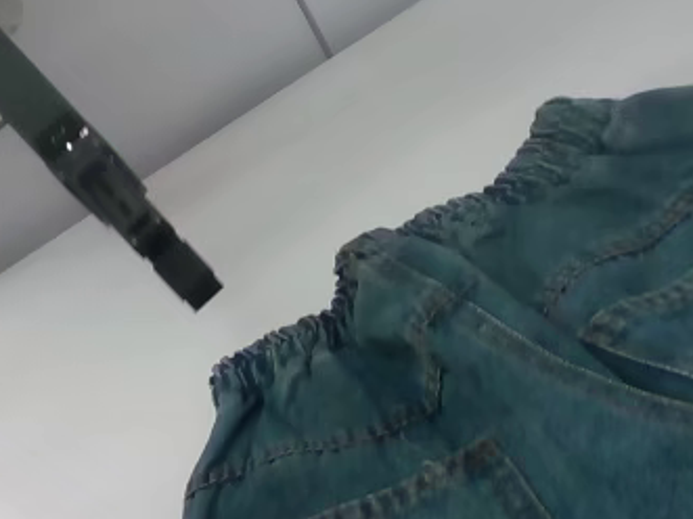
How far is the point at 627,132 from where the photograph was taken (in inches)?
22.68

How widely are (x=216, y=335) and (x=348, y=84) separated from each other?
0.271 metres

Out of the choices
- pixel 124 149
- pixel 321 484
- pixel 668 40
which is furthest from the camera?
pixel 124 149

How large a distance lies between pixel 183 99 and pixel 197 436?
14.61 inches

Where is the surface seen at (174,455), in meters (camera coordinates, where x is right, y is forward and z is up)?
(-0.078, 0.571, -0.089)

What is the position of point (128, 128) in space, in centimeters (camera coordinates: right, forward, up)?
(-15.3, 88.3, 9.2)

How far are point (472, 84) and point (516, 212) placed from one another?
0.660 ft

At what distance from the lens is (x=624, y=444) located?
412 millimetres

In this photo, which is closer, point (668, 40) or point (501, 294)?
point (501, 294)

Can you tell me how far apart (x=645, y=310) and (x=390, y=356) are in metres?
0.104

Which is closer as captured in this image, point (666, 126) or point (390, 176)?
point (666, 126)

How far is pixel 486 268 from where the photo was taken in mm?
544

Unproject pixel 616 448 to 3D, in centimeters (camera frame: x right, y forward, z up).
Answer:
(8.6, 41.4, -6.1)

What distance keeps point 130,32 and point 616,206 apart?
42.0 centimetres

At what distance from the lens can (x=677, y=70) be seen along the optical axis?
2.131 feet

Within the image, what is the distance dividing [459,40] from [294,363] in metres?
0.345

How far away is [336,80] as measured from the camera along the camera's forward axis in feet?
2.879

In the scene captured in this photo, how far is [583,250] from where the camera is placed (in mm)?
536

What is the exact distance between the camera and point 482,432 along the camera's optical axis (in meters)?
0.467

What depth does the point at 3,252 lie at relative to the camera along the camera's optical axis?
0.882 metres

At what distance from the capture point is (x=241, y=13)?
0.875 m

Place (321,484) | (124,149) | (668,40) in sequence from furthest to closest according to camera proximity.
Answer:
(124,149) > (668,40) > (321,484)
